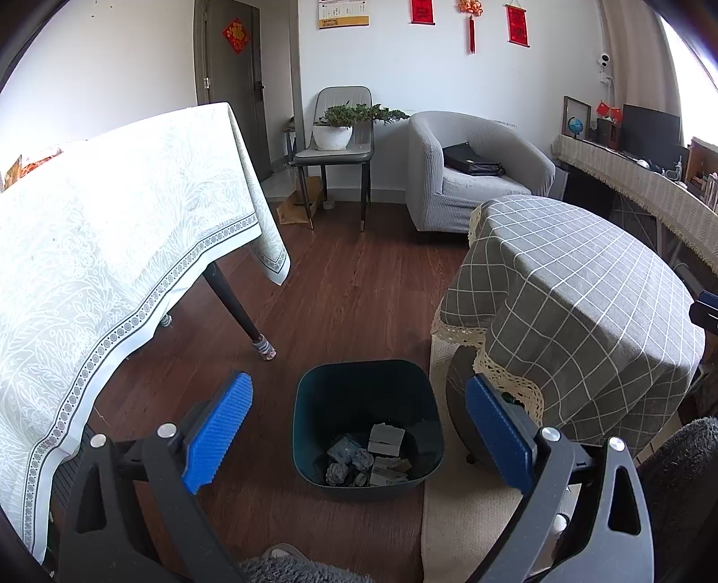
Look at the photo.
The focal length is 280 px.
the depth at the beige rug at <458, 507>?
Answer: 0.465 metres or so.
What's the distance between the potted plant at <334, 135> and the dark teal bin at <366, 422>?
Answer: Roughly 1.362 metres in a straight line.
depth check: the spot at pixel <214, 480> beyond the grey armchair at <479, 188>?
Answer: nope
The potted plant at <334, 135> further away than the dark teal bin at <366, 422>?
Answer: yep
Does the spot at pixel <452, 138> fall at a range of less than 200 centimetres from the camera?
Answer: yep
